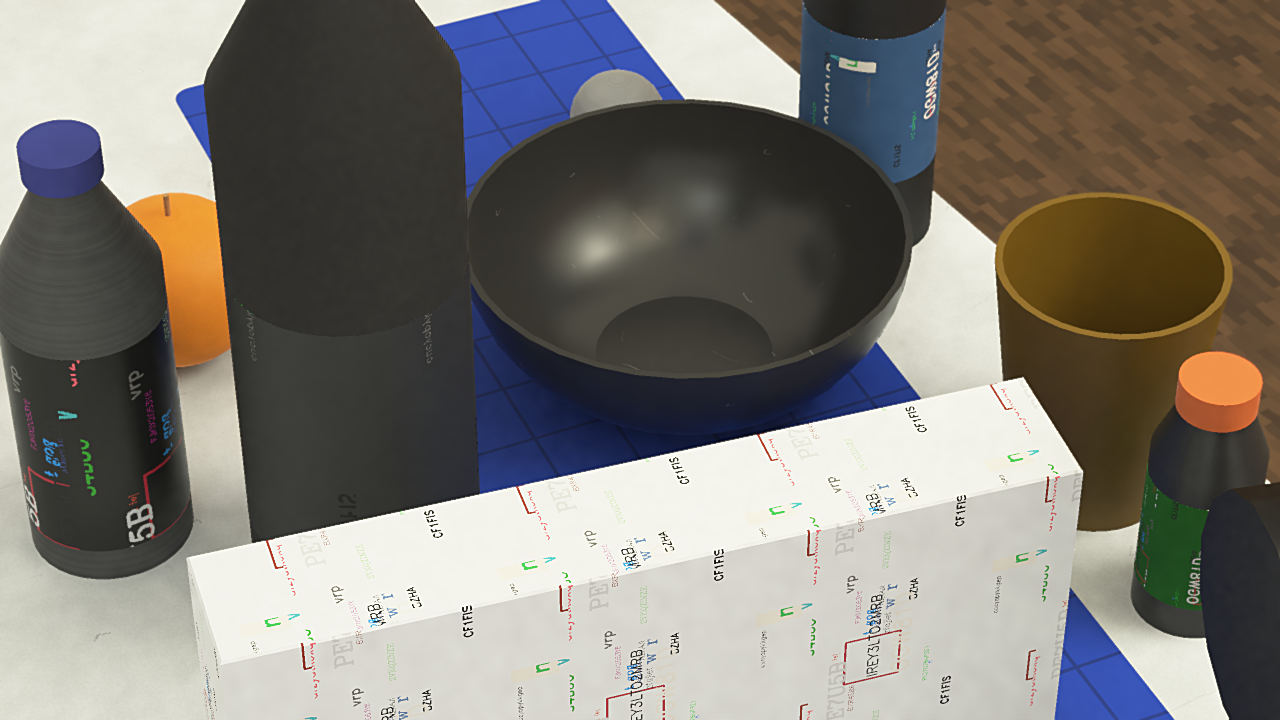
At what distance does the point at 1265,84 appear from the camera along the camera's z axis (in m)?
2.883

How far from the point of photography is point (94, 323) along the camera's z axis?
117.7cm

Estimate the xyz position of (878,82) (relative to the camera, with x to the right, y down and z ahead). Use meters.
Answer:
(0.099, -0.115, 1.349)

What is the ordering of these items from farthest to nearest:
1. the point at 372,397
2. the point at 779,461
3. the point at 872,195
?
the point at 872,195 → the point at 372,397 → the point at 779,461

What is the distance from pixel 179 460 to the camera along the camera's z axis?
1.249 meters

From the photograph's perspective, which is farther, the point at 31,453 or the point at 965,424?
the point at 31,453

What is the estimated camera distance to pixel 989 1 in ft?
9.792

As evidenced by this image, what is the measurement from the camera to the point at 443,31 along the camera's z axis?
154.3cm

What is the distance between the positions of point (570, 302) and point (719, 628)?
14.44 inches

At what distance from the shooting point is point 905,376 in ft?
4.428

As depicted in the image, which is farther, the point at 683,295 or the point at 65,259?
the point at 683,295

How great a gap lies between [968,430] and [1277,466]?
1.500 m

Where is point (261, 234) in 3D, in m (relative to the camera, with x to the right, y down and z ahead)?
(-0.129, -0.043, 1.106)

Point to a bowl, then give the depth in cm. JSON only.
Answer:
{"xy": [686, 262], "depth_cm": 139.3}

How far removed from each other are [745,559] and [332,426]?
206 millimetres

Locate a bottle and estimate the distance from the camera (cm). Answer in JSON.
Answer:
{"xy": [1187, 479], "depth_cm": 118.4}

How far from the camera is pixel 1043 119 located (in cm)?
284.3

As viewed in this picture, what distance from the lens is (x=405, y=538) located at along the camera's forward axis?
1.008 meters

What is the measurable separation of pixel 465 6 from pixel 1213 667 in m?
0.613
